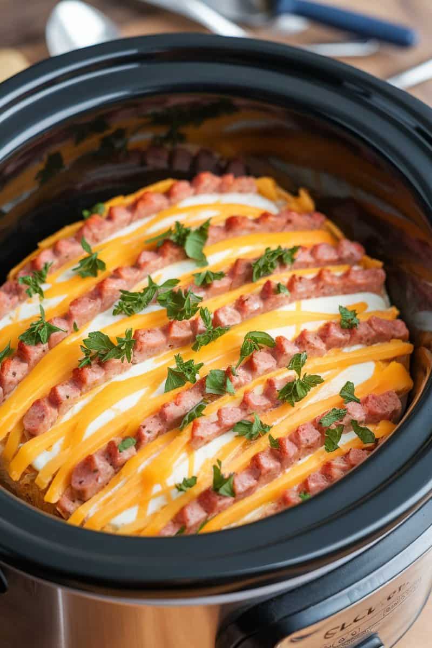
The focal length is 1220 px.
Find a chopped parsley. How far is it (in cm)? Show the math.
Location: (141, 297)
Edge pixels: (113, 311), (177, 279)
Size in pixels = sqrt((177 - 113)**2 + (311 - 279)**2) = 72 px
True size ~ 3.8 cm
Distance = focal length * true size / size in pixels = 1220 * 3.8 / 72 = 64.4 cm
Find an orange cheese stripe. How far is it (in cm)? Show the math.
Location: (283, 428)
Edge pixels: (145, 529), (399, 364)
Size in pixels = sqrt((399 - 145)**2 + (529 - 364)**2) = 303 px
True size ~ 15.0 cm
Distance = focal length * true size / size in pixels = 1220 * 15.0 / 303 = 60.4 cm
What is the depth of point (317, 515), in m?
0.53
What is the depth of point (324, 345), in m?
0.64
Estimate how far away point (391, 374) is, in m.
0.64
